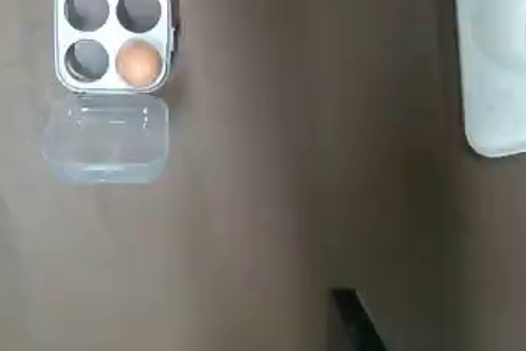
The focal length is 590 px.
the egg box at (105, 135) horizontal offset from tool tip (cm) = 7 to the left
